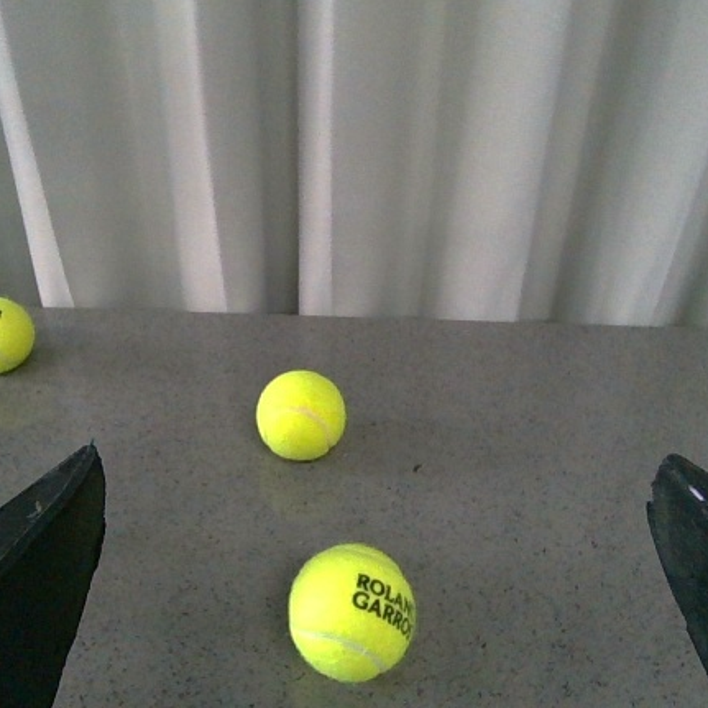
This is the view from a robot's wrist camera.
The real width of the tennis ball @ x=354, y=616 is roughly 67 mm.
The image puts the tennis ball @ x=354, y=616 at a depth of 329 mm.
